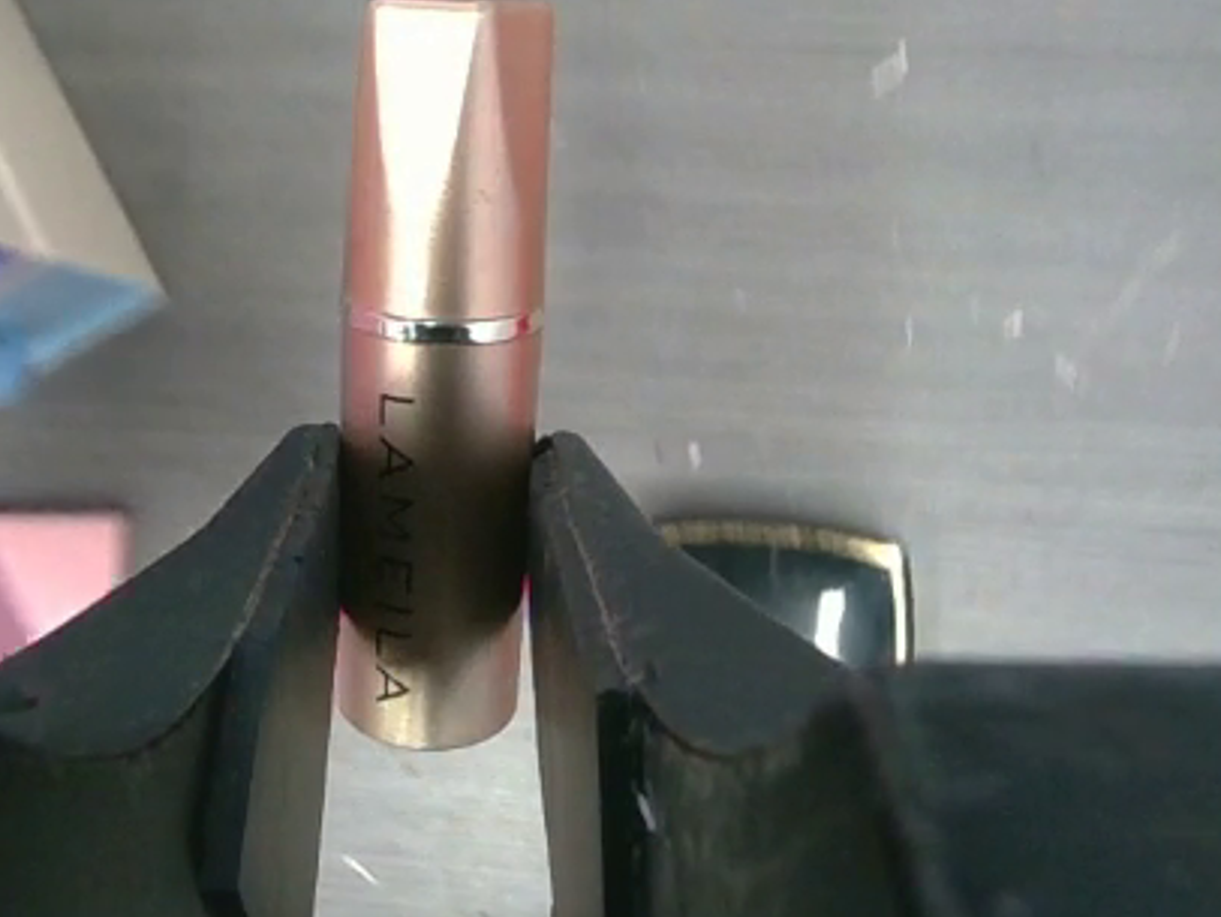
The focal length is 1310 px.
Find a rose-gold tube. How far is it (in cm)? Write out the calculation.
Location: (440, 344)
Endpoints: (344, 366), (537, 375)
Size in pixels = √((537 − 344)² + (375 − 366)²) = 193 px
True size ≈ 2.0 cm
Distance = focal length × true size ÷ size in pixels = 1310 × 2.0 ÷ 193 = 13.6 cm
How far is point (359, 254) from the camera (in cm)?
13.1
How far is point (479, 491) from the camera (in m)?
0.133
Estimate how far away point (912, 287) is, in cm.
33.2
